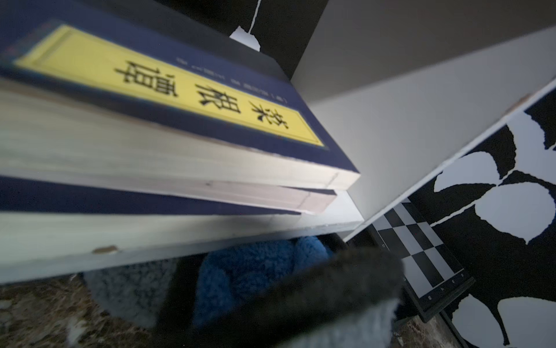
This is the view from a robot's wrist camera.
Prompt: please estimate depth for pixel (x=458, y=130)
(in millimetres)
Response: It's about 92 millimetres away.

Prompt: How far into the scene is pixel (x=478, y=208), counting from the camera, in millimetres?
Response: Estimated at 320 millimetres.

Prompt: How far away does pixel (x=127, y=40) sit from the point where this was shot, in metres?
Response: That's 0.08 metres.

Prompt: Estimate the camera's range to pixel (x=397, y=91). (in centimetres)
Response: About 12 centimetres.

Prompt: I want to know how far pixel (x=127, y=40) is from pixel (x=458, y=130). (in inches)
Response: Roughly 6 inches.

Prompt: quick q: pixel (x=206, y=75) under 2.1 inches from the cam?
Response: no

